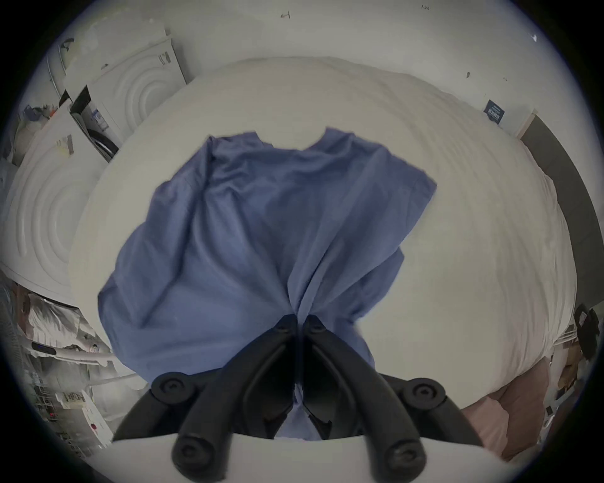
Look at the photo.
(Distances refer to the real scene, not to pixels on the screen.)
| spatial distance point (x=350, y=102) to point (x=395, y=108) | 11.6cm |
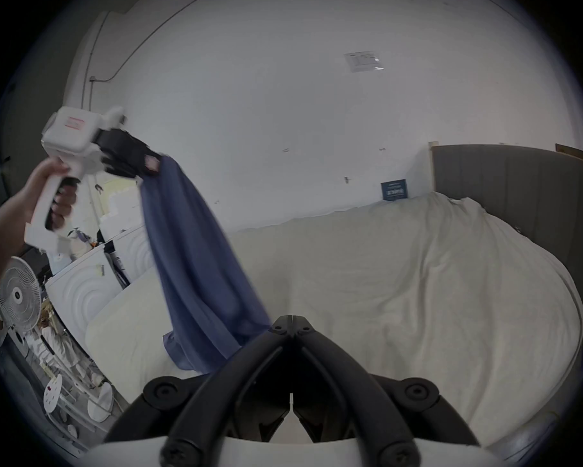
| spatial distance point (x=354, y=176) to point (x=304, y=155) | 34.6cm |
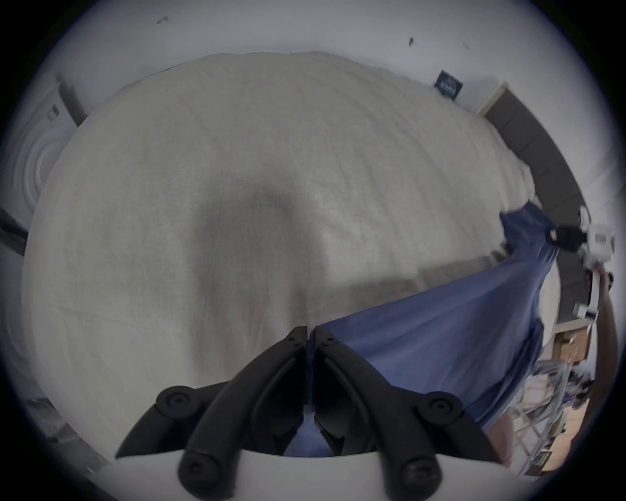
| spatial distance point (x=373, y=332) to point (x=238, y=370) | 12.7cm |
